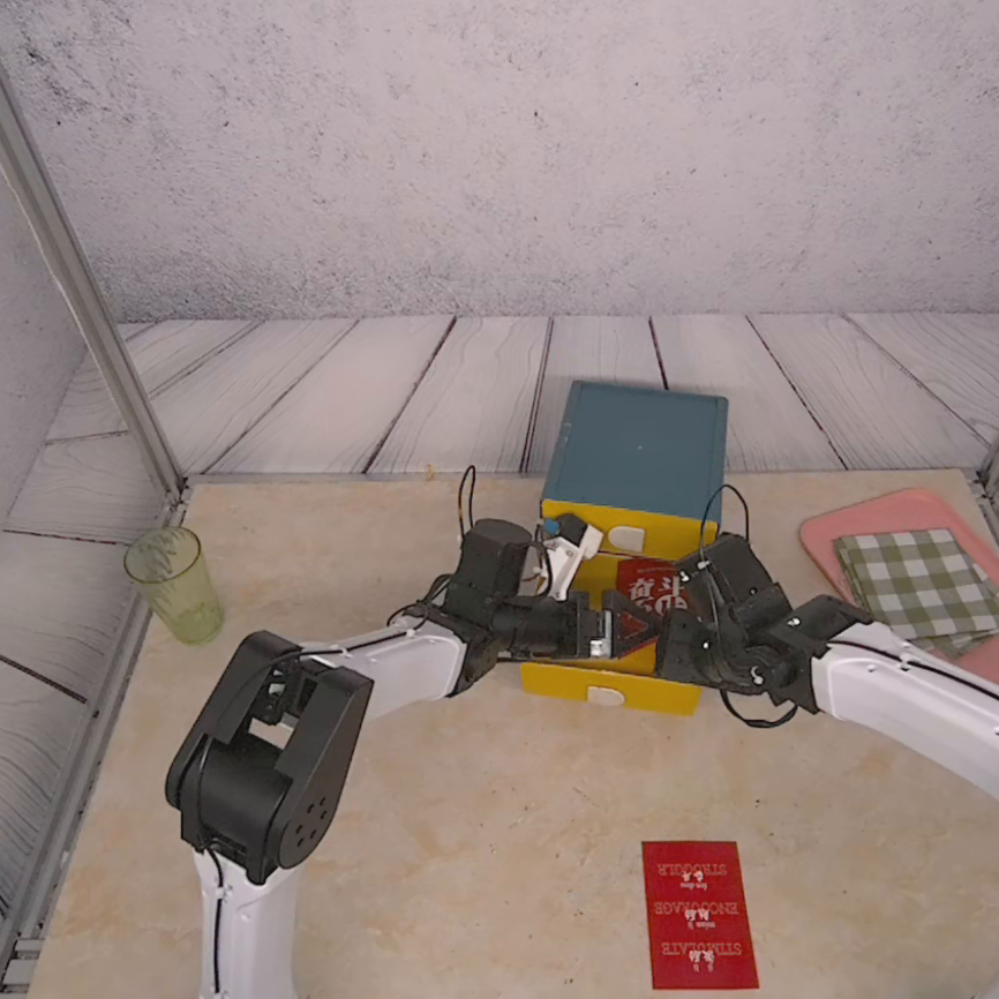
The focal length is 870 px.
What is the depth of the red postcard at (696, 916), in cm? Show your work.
Edge pixels: (644, 919), (749, 912)
Actual size ≈ 10.3 cm
Size in the image = sqrt((749 - 644)^2 + (919 - 912)^2) = 105 px
Depth = focal length * actual size / size in the image = 870 * 10.3 / 105 = 85.3 cm
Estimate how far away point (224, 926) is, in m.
0.578
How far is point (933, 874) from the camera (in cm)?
87.8
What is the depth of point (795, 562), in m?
1.140
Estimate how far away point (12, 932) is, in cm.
88.5
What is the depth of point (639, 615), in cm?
86.6
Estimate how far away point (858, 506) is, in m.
1.203
